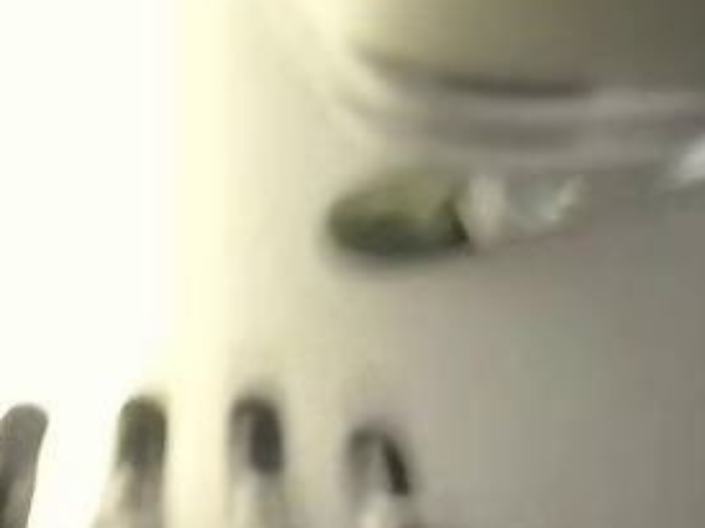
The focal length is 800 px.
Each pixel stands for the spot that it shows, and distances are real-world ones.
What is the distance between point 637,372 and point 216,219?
33.8 centimetres

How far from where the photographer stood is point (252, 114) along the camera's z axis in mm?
650

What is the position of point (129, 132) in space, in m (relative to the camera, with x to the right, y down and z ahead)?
(-0.182, -0.109, 0.636)

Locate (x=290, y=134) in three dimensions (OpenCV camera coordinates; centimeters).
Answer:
(-5.1, -10.4, 65.3)

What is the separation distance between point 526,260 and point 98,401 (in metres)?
0.360

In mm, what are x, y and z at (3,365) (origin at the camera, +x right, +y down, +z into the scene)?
(-289, 87, 626)

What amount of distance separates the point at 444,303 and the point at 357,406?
10.7 centimetres

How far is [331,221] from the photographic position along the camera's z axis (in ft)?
2.153

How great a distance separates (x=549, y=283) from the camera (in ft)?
2.226

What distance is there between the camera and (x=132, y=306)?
64.0 centimetres

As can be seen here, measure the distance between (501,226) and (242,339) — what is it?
0.221 m

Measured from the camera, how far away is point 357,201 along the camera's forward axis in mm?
660

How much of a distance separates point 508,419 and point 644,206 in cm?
18.9

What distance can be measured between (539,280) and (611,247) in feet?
0.186

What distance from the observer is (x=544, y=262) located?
0.678m

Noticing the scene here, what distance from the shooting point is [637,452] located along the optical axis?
0.677m

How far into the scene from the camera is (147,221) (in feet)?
2.101

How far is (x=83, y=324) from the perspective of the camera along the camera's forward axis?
0.634 meters
